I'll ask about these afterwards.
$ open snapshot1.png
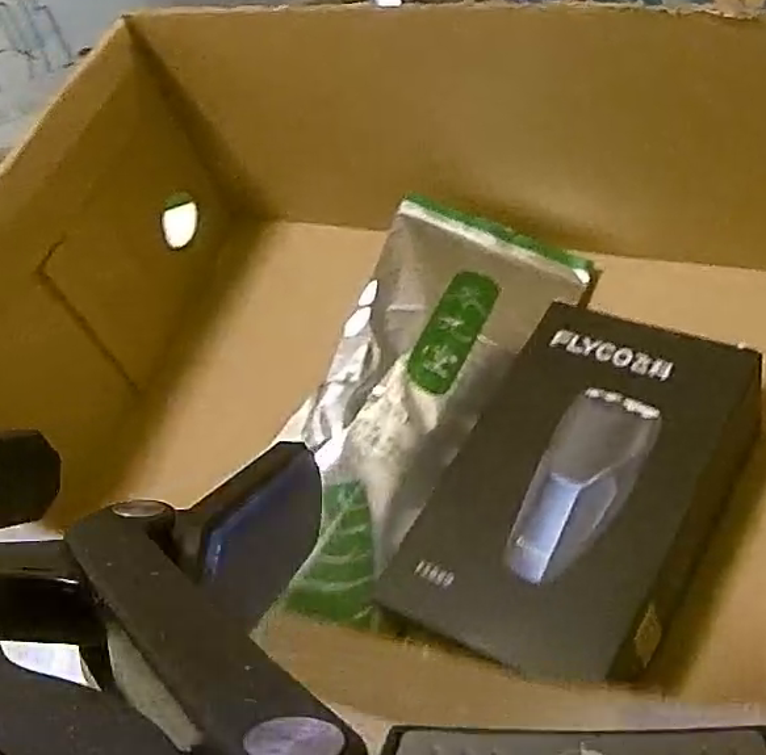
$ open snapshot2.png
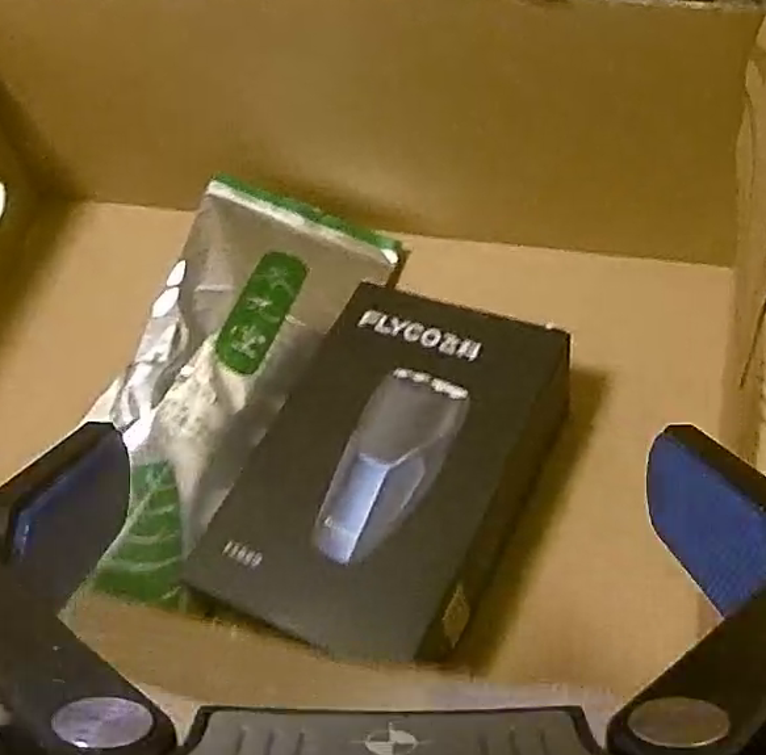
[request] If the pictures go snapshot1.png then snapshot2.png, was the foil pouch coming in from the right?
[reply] yes
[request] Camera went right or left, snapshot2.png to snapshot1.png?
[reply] left
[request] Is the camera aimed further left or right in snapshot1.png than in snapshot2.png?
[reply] left
